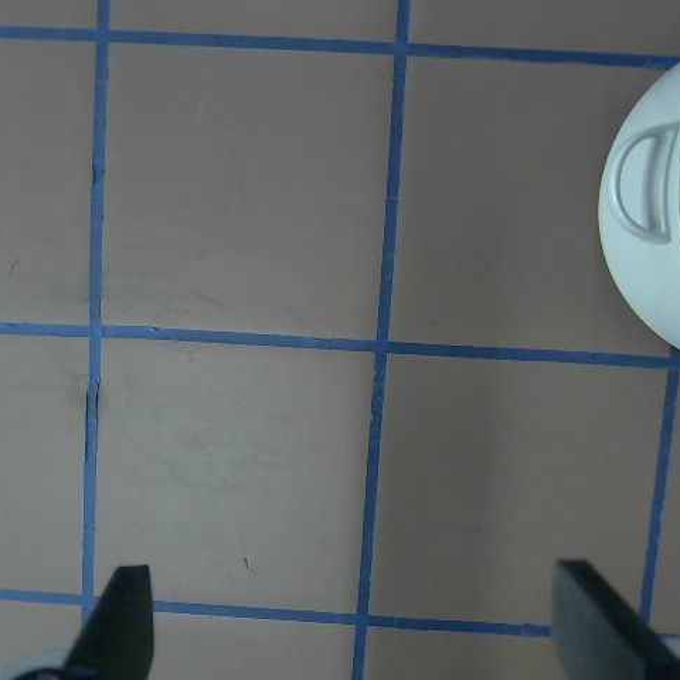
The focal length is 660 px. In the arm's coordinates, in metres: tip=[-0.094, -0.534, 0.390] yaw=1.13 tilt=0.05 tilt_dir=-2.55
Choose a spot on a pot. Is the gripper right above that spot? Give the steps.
Pot: at (652, 242)
Spot straight below the gripper: (329, 372)
Offset right in the image ≈ 0.206 m
Offset up in the image ≈ 0.097 m
Image right, in the arm's axes = (cos(yaw), sin(yaw)) = (cos(1.13), sin(1.13)) = (0.427, 0.904)
Image up, in the arm's axes = (-sin(yaw), cos(yaw)) = (-0.904, 0.427)
Move = offset right · image right + offset up · image up = 0.206 · (0.427, 0.904) + 0.097 · (-0.904, 0.427) = (0.000, 0.228) m
New position = tip + move = (-0.094, -0.534) + (0.000, 0.228) = (-0.094, -0.306) m
Length of the move = √(0.000² + 0.228²) = 0.228 m
Lined up (within 0.02 m)? 0.228 ≥ 0.02, so no
